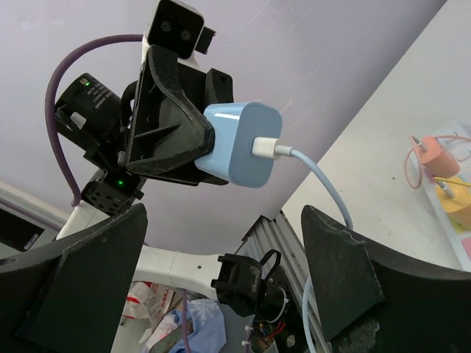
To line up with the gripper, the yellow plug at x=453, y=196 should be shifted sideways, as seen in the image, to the left.
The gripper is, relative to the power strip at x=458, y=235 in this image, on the left.
